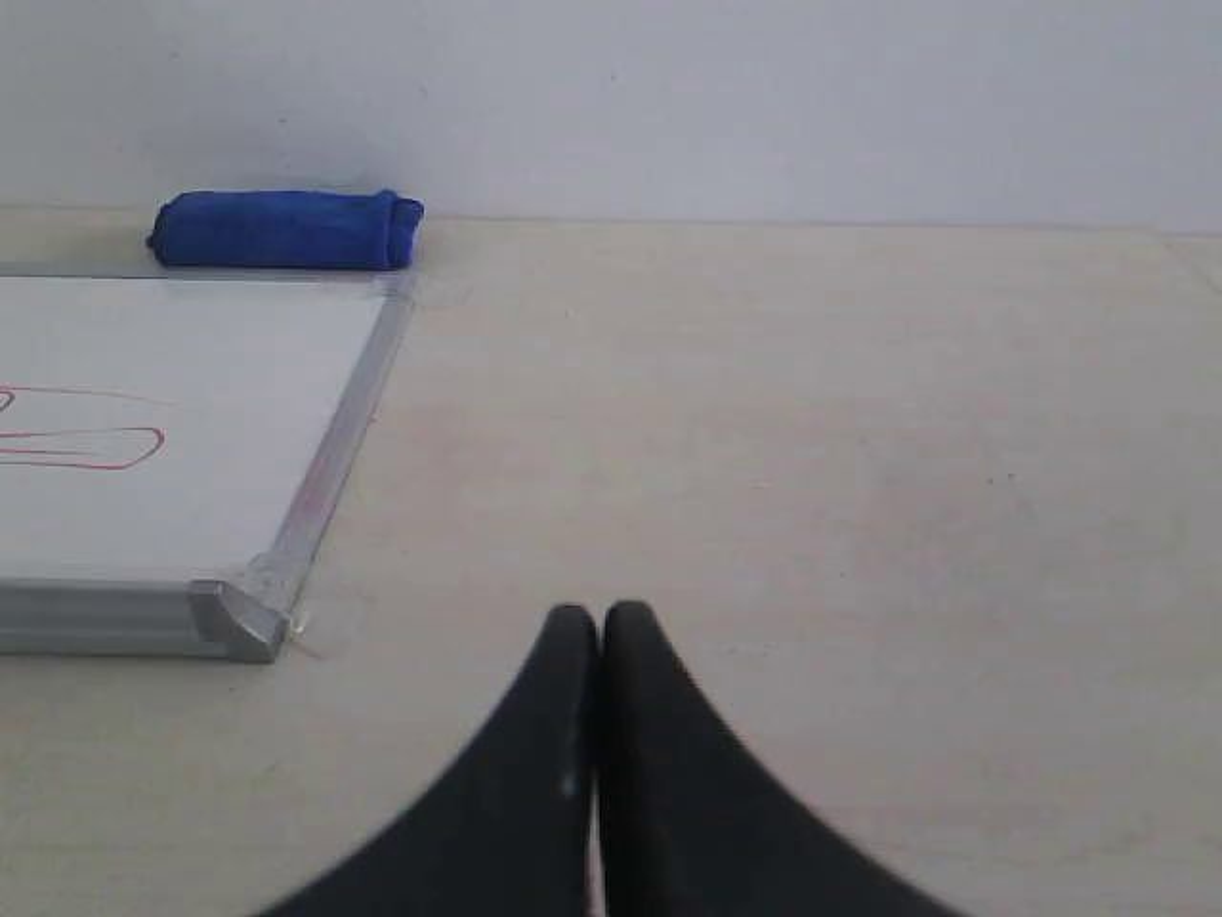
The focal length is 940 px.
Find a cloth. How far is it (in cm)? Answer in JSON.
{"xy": [289, 228], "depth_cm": 57.8}
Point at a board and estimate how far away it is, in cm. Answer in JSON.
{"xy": [174, 440], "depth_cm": 44.1}
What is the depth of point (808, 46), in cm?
58.7
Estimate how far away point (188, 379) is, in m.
0.485
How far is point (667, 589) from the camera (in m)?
0.371
